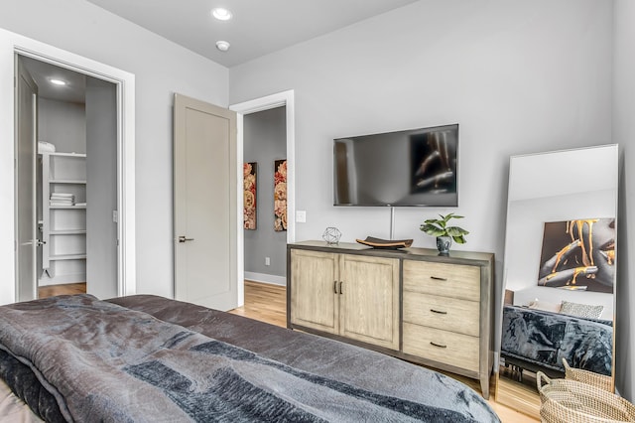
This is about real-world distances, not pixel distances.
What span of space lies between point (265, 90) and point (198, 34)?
84cm

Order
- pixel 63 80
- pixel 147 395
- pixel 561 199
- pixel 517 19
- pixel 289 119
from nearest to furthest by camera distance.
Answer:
pixel 147 395, pixel 561 199, pixel 517 19, pixel 289 119, pixel 63 80

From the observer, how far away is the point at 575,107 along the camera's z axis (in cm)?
222

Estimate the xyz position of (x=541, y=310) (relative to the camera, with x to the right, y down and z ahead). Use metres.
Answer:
(1.33, 0.58, 2.00)

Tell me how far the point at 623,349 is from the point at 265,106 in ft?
11.7

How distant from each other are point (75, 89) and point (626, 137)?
238 inches

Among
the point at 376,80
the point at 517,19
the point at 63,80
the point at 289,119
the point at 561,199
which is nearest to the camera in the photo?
the point at 561,199

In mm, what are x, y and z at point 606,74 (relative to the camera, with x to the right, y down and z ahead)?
(1816, -856, 2123)

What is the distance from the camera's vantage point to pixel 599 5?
84.3 inches

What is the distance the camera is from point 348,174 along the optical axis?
3.05 m

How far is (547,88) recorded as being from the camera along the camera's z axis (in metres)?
2.31

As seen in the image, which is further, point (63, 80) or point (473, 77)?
point (63, 80)

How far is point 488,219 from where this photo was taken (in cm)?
252

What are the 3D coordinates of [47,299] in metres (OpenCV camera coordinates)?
(-1.27, 0.41, 1.59)

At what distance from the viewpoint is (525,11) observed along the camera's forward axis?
2.38 m

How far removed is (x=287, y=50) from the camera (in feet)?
11.8

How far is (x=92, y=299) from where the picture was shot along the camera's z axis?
164 centimetres

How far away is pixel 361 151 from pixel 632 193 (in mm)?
1789

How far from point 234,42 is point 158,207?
183 cm

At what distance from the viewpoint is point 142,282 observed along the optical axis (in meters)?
3.17

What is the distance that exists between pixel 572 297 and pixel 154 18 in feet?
12.5

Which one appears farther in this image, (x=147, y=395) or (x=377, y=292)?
(x=377, y=292)

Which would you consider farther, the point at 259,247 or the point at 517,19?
the point at 259,247
